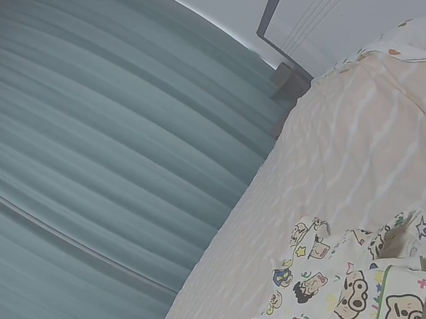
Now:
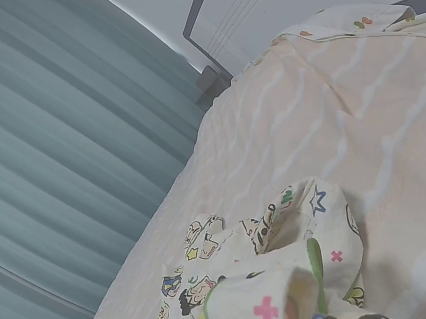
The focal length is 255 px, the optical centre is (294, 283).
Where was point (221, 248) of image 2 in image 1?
[335, 251]
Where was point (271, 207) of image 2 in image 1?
[387, 228]
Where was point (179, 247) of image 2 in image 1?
[280, 242]
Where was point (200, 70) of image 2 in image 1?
[275, 66]
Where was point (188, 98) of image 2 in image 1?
[263, 93]
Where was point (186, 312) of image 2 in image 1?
[302, 300]
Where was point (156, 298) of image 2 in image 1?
[259, 286]
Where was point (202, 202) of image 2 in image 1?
[300, 203]
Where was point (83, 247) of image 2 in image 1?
[167, 232]
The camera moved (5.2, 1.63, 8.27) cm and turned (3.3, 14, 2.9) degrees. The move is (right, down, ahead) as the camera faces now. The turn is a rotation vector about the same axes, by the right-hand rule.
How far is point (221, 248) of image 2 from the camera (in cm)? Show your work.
In image 1: (335, 251)
Lens distortion: small
Without the rotation = (335, 251) rotated by (-3.3, -14, -2.9) degrees = (271, 266)
Disparity in x = 271 - 221 = 50 px
Pixels from centre = 271 - 294 = -23 px
Depth = (focal length * move right - pixels from centre * move ahead) / disparity = (255 * 5.2 - (-23) * 8.27) / 50 = (1326 - (-190.21)) / 50 = 1516.21 / 50 = 30.3 cm
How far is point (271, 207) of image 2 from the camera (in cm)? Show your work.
In image 1: (387, 228)
Lens distortion: too large to triangulate
Depth ~ 21.1 cm
